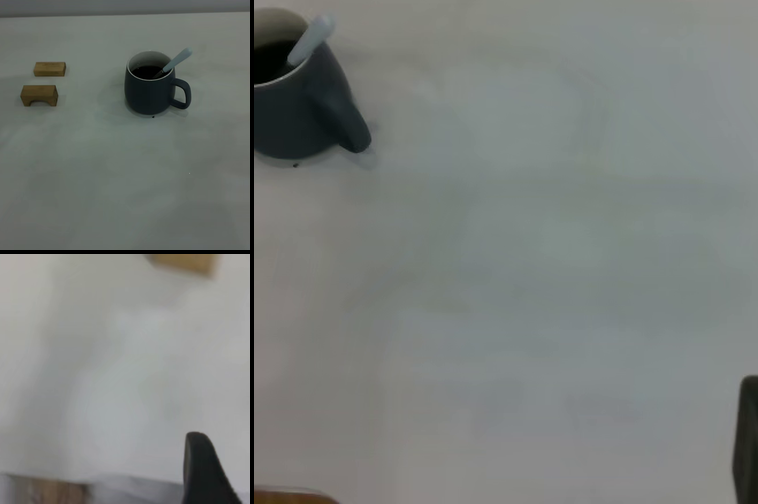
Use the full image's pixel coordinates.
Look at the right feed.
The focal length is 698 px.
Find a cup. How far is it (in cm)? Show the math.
Position in the image: (271, 102)
Edges: (257, 9), (305, 156)
Apparent size = sqrt((305 - 257)^2 + (156 - 9)^2) = 155 px
Real size: about 11.3 cm
Distance = focal length * real size / apparent size = 698 * 11.3 / 155 = 50.9 cm
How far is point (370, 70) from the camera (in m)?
0.612
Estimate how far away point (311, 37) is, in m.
0.496
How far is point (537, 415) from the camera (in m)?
0.470
